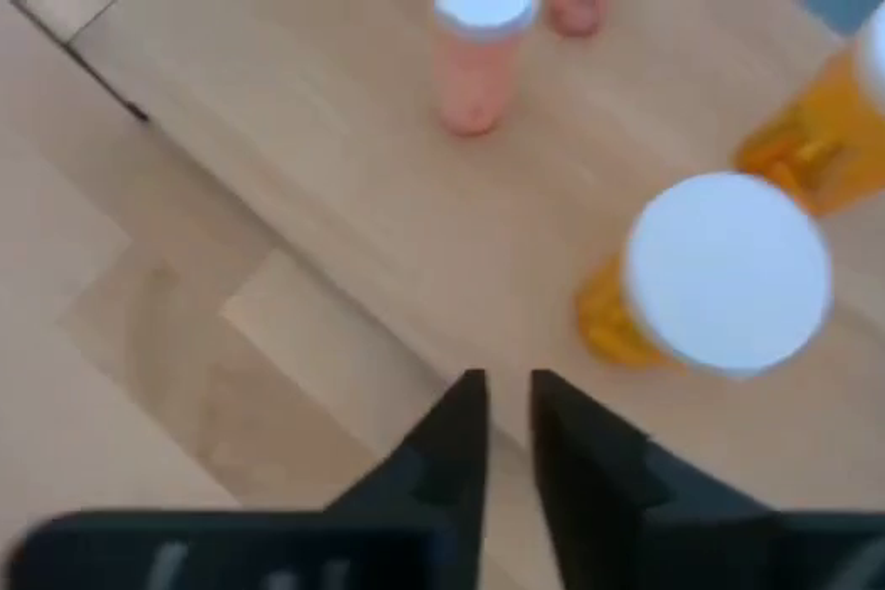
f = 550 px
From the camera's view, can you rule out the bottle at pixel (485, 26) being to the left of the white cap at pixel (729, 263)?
no
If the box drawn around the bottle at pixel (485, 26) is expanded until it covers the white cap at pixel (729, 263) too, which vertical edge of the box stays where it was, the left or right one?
left
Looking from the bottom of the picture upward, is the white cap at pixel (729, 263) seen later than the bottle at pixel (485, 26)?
no
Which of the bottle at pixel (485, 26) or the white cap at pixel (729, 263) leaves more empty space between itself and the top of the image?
the white cap
